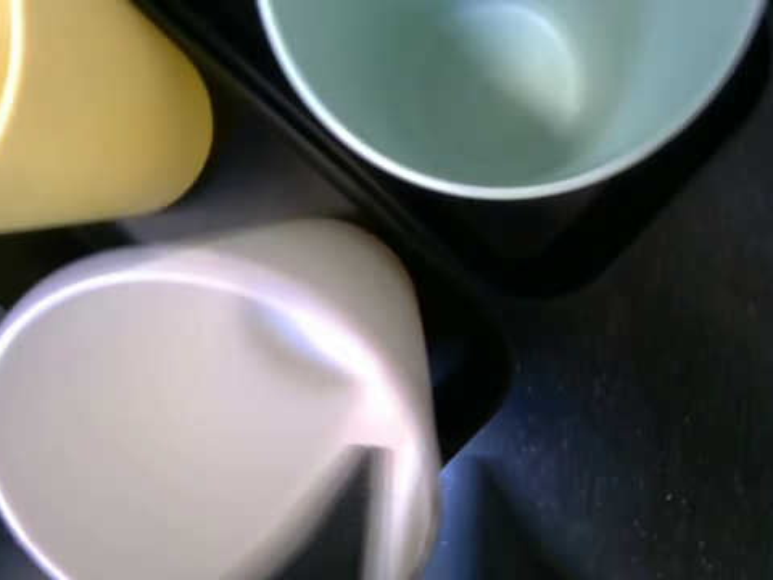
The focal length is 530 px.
* **gap fingertips the white cup at (202, 364) (cm):** 6.7
